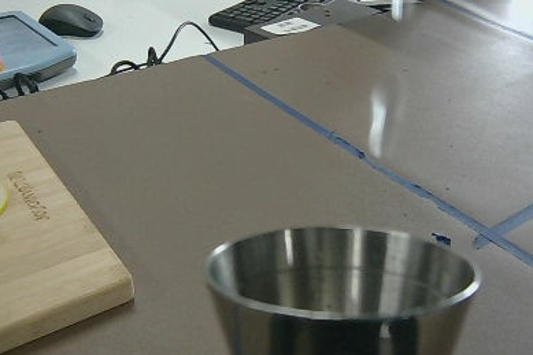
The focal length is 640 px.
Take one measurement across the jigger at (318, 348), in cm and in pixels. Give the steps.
True span ~ 3.9 cm
Endpoints: (228, 348), (454, 348)
Span in the image = 454 - 228 = 226 px
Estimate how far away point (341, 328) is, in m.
0.10
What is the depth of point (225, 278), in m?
0.12
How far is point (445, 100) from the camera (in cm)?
65.6
